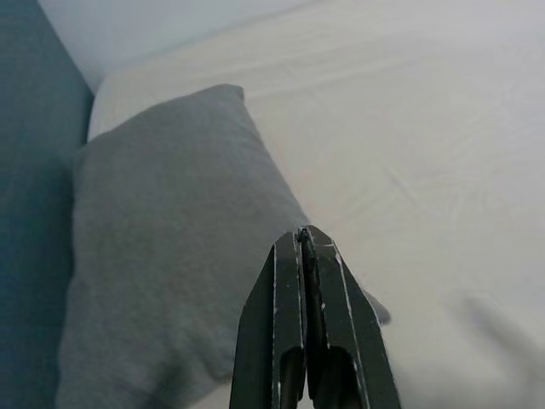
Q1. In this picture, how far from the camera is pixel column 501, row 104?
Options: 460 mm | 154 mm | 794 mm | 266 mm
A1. 460 mm

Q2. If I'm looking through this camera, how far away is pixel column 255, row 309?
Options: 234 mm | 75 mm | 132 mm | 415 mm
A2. 75 mm

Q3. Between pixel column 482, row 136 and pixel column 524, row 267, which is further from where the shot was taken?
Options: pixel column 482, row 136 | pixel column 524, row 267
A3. pixel column 482, row 136

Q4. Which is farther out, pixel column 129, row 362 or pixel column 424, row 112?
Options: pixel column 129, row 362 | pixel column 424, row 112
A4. pixel column 424, row 112

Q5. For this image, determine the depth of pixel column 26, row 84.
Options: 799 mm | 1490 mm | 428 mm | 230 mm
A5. 428 mm

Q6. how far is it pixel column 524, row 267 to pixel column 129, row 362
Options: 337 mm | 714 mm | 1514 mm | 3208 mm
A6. 337 mm

